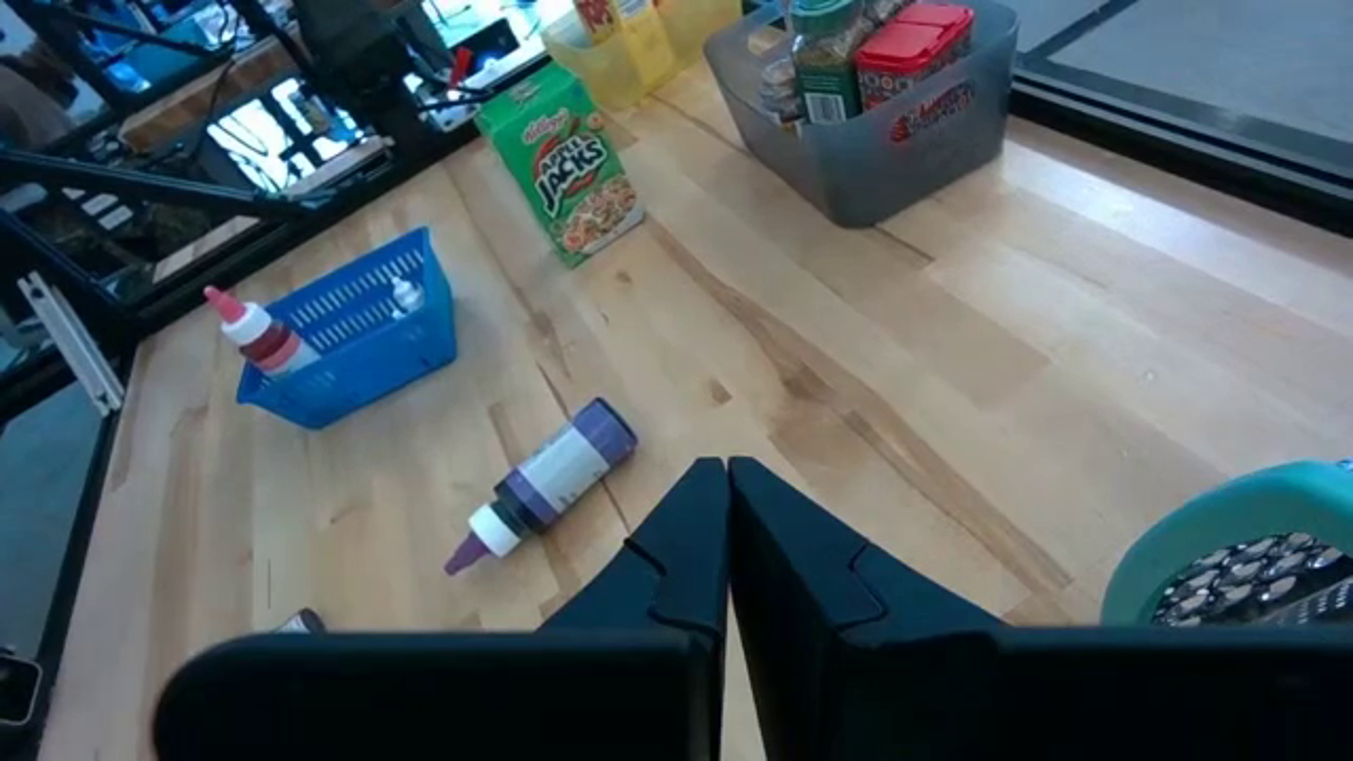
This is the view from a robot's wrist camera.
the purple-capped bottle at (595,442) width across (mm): 34
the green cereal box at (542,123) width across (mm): 68
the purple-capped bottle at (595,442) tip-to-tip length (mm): 121
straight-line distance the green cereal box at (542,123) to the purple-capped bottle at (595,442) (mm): 227
